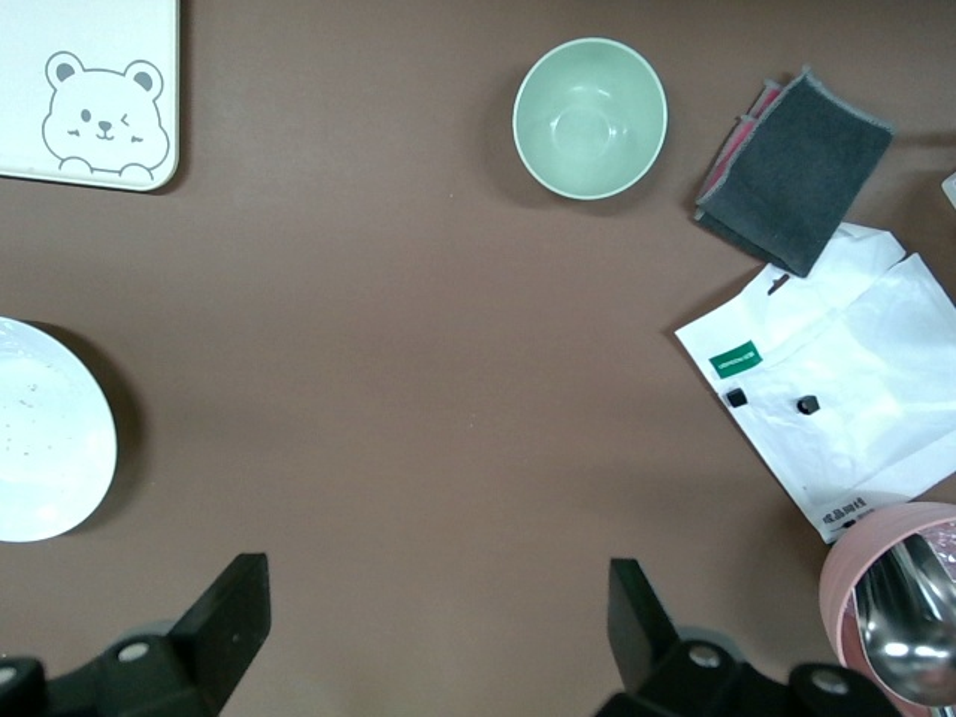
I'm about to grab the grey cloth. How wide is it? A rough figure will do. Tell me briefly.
Roughly 5 inches.
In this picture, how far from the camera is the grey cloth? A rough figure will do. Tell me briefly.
19 inches, roughly.
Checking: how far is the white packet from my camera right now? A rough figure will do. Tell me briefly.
21 inches, roughly.
